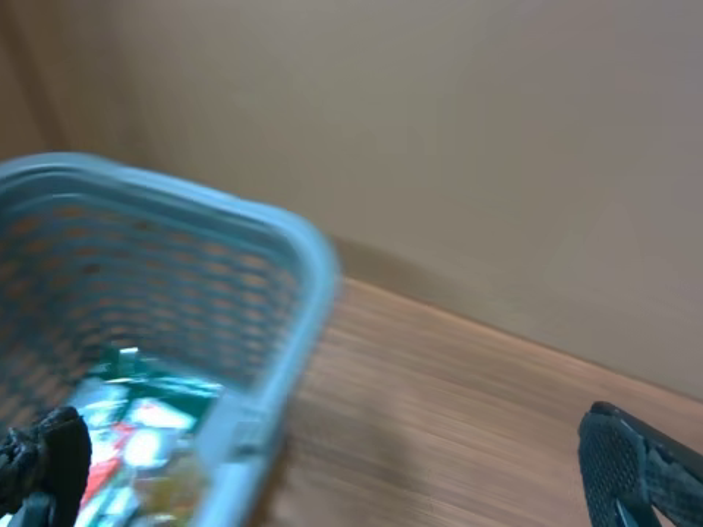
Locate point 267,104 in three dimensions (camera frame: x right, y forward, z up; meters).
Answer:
(-0.096, 0.538, 0.181)

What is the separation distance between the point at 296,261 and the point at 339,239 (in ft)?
1.014

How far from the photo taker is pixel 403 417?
0.559 metres

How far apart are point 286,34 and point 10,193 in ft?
0.943

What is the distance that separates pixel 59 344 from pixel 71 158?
200 mm

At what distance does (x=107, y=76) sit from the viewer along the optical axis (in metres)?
0.600

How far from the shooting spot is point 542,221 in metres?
0.508

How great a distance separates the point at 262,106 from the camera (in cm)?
54.1

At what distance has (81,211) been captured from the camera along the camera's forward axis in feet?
1.274

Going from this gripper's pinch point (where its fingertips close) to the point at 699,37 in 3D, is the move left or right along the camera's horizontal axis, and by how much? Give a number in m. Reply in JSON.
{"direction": "right", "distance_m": 0.256}

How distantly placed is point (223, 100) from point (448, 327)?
0.409 meters

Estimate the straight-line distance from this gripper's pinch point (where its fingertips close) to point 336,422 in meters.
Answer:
0.478

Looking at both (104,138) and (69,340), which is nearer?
(69,340)

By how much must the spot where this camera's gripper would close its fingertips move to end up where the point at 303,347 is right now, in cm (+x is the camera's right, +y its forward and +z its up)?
(-2.5, 19.3, -1.7)

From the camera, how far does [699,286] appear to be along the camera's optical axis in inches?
19.37

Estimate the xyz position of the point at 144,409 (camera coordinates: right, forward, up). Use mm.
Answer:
(-217, 488, -153)

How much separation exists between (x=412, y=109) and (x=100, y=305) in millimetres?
370

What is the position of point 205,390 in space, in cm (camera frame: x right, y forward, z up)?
(-15.9, 51.2, -13.8)

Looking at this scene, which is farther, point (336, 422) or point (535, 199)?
point (336, 422)

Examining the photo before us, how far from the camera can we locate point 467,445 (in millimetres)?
542

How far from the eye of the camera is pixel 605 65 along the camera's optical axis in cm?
38.5

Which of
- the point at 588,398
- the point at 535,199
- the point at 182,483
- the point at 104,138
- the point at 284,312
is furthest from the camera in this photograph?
the point at 104,138

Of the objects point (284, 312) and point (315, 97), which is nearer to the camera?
point (284, 312)

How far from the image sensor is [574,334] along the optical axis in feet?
1.995

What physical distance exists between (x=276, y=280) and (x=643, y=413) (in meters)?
0.494

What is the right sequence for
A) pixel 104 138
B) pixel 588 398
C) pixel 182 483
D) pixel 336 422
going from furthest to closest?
pixel 104 138, pixel 588 398, pixel 336 422, pixel 182 483

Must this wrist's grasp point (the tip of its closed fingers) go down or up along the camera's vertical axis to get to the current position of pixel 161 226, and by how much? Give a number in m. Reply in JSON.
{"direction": "up", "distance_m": 0.064}
